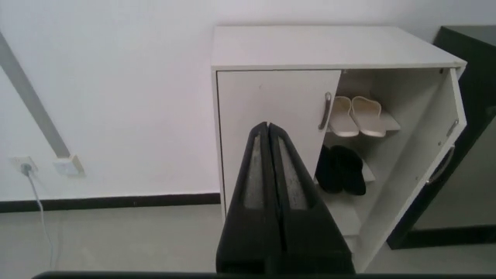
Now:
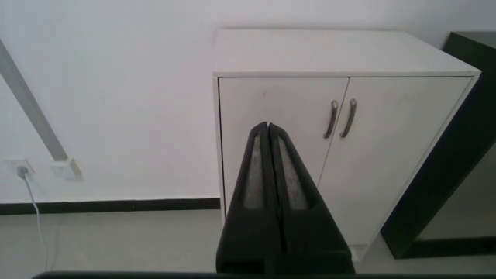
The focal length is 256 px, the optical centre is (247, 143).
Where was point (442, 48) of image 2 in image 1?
[432, 42]
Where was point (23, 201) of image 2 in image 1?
[27, 199]
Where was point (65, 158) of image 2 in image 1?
[68, 155]
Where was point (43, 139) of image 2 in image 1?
[46, 136]
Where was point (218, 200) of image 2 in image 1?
[218, 195]
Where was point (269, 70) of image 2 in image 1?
[264, 64]
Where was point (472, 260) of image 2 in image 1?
[466, 250]
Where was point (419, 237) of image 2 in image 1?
[414, 227]
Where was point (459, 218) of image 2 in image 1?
[453, 207]
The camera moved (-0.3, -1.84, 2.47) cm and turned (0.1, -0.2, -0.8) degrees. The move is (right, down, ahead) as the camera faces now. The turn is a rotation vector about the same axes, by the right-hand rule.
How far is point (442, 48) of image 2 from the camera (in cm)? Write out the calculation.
In image 1: (432, 42)
Lens distortion: small
With the camera's turn undone = (432, 42) rotated by (-0.1, 0.2, 0.8) degrees = (435, 45)
Shift in x = 435 - 442 = -7 px, too small to triangulate
Depth ≈ 80.6 cm
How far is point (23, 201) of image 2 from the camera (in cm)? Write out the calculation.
In image 1: (27, 199)
Lens distortion: small
With the camera's turn undone = (27, 199) rotated by (-0.1, 0.2, 0.8) degrees = (28, 196)
Shift in x = 28 - 23 = 5 px, too small to triangulate
Depth ≈ 112.5 cm
